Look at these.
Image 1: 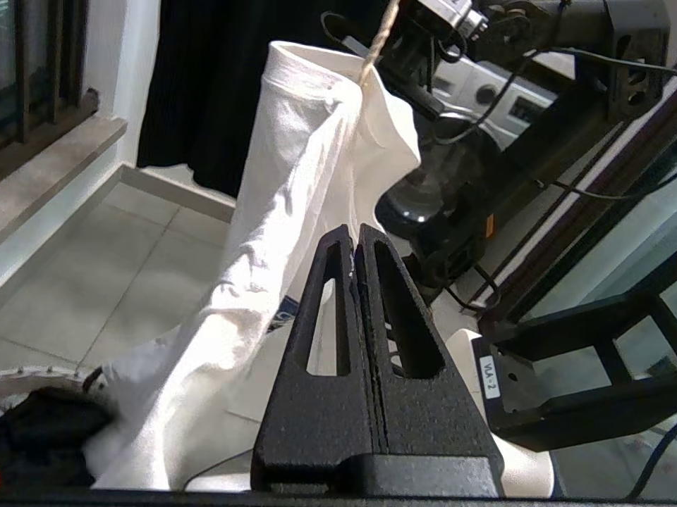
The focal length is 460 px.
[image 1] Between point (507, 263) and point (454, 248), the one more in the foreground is point (454, 248).
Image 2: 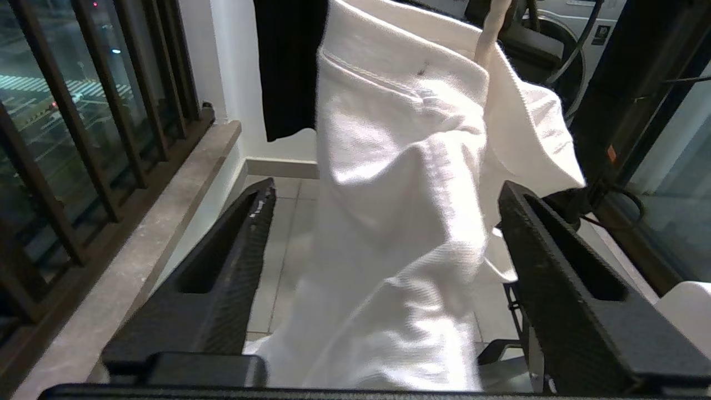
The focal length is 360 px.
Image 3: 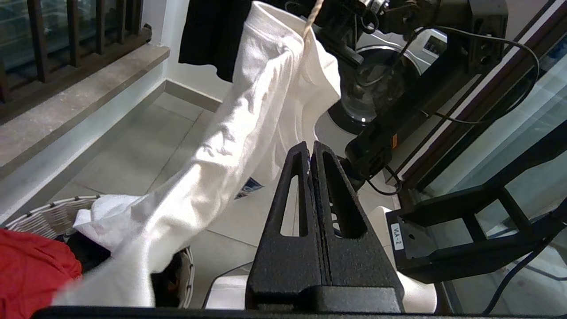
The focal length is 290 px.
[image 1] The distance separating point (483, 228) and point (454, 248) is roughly 0.045 metres.
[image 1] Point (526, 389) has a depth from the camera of 0.370 metres.
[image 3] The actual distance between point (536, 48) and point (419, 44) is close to 0.489 metres.
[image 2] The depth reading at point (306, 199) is 1.338 metres.
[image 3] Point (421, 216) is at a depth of 0.385 metres.
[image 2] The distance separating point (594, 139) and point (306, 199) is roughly 0.998 metres.
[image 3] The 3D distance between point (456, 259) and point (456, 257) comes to 0.003 metres.
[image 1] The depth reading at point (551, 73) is 1.139 metres.
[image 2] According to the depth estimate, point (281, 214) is 1.271 metres from the camera.
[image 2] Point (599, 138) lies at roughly 0.472 metres from the camera.
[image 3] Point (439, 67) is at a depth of 0.521 metres.
